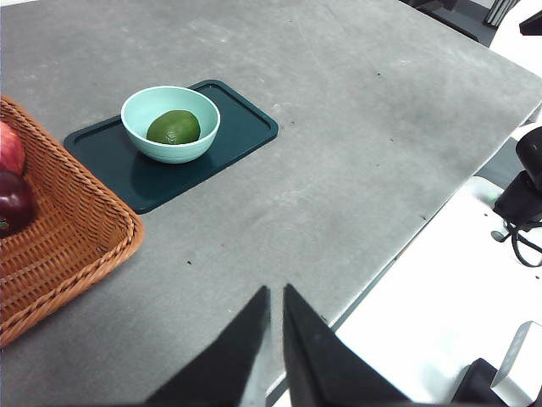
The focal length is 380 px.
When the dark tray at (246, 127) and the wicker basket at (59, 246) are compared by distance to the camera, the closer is the wicker basket.
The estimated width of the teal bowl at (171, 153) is 0.118 m.
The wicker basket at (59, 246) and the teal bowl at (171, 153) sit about 0.159 m from each other.
